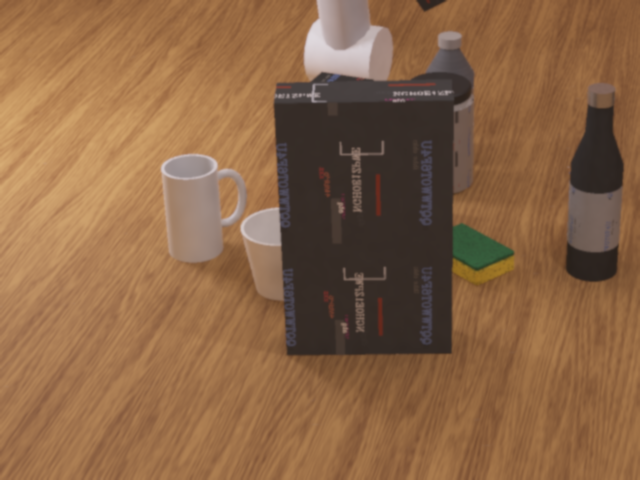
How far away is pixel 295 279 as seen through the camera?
1668mm

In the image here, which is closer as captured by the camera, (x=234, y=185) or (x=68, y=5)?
(x=234, y=185)

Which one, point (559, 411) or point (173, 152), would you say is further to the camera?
point (173, 152)

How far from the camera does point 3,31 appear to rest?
8.528 ft

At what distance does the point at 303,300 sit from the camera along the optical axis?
168.0 centimetres

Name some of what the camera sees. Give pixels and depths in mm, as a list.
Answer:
- mug (197, 206): 1867 mm
- sponge (479, 255): 1841 mm

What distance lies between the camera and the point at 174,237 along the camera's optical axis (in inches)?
74.64

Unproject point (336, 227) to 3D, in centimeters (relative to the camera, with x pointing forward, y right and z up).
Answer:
(163.6, 1.7, 1.3)

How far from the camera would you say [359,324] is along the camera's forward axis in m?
1.693

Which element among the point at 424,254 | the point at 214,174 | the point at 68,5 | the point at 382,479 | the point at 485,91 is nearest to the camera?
the point at 382,479

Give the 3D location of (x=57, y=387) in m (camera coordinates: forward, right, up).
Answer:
(1.677, -0.279, -0.157)

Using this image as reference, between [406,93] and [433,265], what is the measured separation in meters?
0.192

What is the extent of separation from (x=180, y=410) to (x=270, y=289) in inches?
9.17

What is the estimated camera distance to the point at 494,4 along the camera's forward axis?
8.633 ft

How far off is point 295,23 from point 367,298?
3.296ft

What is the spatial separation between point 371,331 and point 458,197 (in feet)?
1.262

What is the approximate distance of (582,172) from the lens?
177.1 centimetres

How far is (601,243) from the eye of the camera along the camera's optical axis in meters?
1.806
